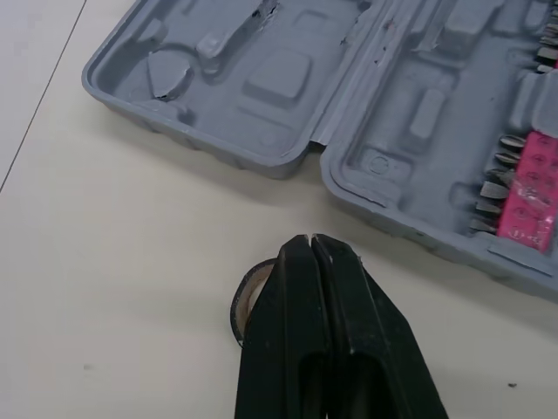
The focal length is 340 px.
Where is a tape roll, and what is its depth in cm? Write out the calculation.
Location: (246, 297)
Edge pixels: (233, 333), (261, 261)
Apparent span = sqrt((261 - 233)^2 + (333 - 261)^2) = 77 px
Real span: about 2.9 cm
Depth = focal length * real span / apparent span = 340 * 2.9 / 77 = 12.8 cm
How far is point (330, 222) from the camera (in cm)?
14.6
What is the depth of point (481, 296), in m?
0.13
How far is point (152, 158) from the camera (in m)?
0.17
